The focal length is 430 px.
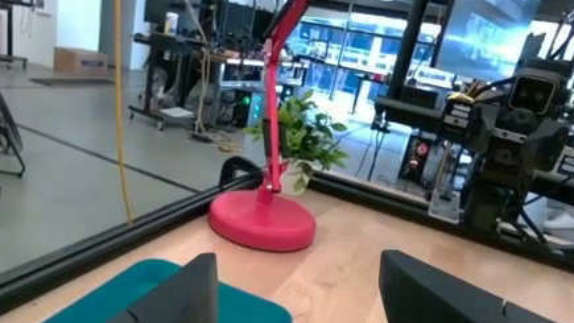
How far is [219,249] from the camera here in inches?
19.58

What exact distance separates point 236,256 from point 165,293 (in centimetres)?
42.5

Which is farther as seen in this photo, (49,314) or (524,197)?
(524,197)

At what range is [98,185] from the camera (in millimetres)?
2743

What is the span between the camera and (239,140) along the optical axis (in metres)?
4.732

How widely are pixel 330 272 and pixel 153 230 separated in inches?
8.41

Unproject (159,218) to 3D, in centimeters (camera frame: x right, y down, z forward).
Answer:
(-15.7, 6.9, 50.9)

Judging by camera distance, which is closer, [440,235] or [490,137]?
[490,137]

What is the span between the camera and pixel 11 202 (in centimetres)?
224.6

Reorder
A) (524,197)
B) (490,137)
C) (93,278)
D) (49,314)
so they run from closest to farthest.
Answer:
(49,314), (93,278), (490,137), (524,197)

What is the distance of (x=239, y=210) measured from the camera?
56.3 centimetres

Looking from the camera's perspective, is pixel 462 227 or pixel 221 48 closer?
pixel 462 227

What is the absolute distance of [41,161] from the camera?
9.586 feet

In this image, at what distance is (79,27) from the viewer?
562.5cm

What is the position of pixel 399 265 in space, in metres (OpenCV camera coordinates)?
(0.025, 0.023, 0.096)

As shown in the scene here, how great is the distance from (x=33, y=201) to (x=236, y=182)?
7.005 feet

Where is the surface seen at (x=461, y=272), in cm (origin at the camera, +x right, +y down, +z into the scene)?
(23.4, 15.0, 58.3)

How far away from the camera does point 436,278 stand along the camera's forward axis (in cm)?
8.7

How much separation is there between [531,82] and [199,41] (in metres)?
4.322

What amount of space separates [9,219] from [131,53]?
3.951 meters

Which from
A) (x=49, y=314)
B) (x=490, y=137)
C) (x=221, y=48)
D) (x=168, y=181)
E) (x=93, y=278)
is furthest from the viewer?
(x=221, y=48)

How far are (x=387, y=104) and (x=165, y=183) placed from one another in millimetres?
2082

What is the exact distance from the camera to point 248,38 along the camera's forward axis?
4.787 metres
